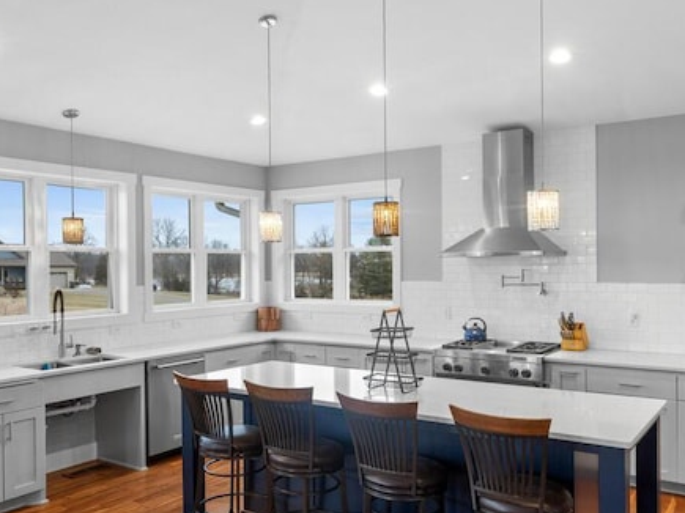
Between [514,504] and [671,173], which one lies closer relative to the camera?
[514,504]

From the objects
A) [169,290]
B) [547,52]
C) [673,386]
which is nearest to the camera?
[547,52]

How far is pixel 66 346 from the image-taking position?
5393 millimetres

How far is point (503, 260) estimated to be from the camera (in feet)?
19.7

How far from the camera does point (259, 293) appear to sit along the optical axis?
7446 millimetres

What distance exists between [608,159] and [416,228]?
1.83 meters

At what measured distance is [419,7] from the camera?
3.21 metres

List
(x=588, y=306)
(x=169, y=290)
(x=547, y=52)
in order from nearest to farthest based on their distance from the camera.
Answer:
(x=547, y=52) < (x=588, y=306) < (x=169, y=290)

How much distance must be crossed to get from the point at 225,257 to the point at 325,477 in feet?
12.5

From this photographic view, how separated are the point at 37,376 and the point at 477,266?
371cm

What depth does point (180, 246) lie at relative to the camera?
6.71 metres

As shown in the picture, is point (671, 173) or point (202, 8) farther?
point (671, 173)

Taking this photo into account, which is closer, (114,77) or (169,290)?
(114,77)

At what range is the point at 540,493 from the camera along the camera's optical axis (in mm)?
2673

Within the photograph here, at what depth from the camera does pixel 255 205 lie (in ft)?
24.4

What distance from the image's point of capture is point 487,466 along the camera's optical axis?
2.84 m

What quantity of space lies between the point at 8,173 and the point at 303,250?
3097 millimetres

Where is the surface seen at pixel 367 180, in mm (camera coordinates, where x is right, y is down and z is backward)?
(249, -754, -6861)

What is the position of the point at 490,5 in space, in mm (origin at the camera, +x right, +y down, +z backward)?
(675, -1143, -3201)

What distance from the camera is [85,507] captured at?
4.46 metres

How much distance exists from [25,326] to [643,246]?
4807 millimetres

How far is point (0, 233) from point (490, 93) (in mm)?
3788

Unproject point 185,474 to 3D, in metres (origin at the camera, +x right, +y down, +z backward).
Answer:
(-0.98, 1.36, -4.19)
